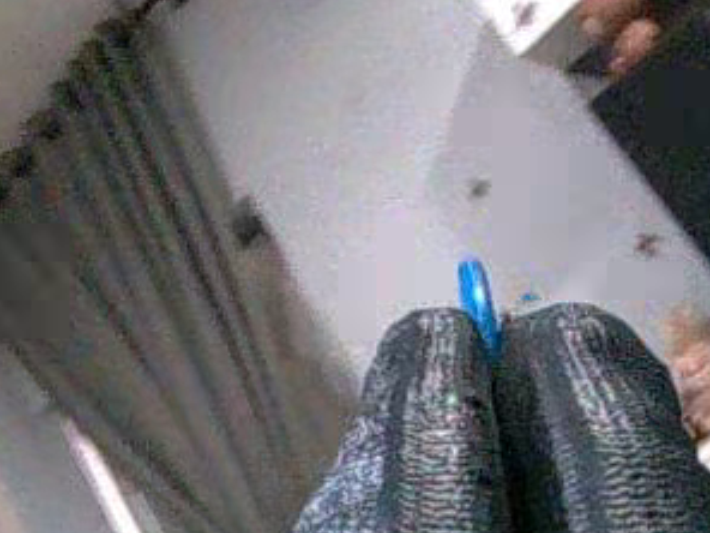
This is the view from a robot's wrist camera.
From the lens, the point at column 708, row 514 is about 2.5 in away.
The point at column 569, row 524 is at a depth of 2.4 in.
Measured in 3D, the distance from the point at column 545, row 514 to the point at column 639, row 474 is 0.3 in.
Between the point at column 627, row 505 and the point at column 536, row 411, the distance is 0.5 in.
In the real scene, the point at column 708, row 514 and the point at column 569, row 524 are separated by 0.4 in, point to point.
